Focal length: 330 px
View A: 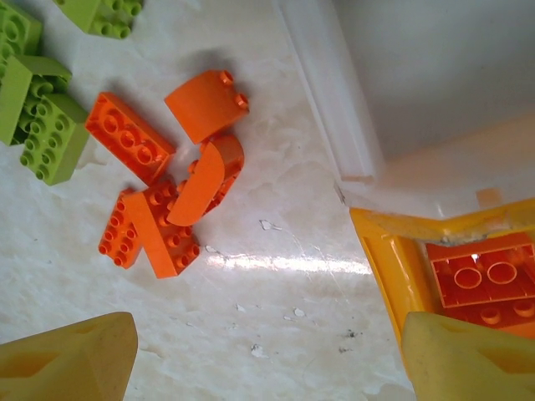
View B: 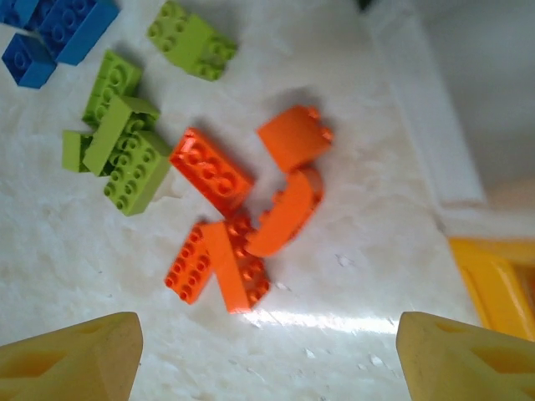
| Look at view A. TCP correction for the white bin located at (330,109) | right 3 cm and up 5 cm |
